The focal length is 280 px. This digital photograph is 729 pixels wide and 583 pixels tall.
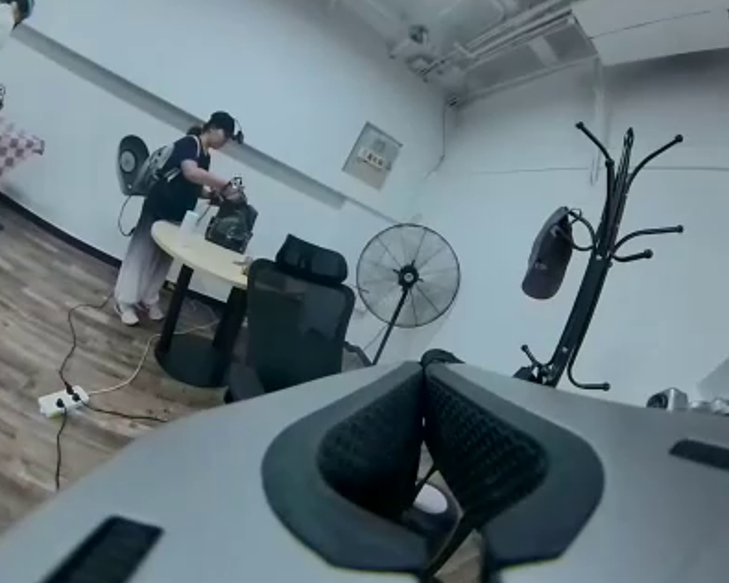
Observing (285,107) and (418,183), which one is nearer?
(285,107)

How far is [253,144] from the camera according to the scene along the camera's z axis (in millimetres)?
2358

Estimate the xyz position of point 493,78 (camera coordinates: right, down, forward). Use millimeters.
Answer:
(1387, -2374, 2311)

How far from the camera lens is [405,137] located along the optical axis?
2.862 m

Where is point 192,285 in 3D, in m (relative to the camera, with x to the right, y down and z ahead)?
(-1.700, -0.008, 2.691)

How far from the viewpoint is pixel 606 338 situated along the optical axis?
1.209 m

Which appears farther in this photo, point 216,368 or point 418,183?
point 418,183

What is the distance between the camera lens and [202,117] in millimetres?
2102

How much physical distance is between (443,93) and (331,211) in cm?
210.2

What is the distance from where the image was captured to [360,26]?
2218 mm

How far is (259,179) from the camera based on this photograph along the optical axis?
252.1cm

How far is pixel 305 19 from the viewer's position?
2.021 meters

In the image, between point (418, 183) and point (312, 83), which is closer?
point (312, 83)

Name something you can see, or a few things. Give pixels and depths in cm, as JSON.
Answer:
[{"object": "round table", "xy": [205, 255], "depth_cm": 154.2}, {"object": "black coat rack", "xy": [606, 244], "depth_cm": 61.9}, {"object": "dark folded umbrella", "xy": [547, 255], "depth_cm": 82.1}, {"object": "standing fan", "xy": [408, 288], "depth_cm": 229.5}]

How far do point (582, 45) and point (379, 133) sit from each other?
230.8 cm

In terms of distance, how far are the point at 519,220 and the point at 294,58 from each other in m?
2.632

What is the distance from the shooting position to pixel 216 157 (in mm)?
2312

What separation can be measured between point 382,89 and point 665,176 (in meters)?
2.810
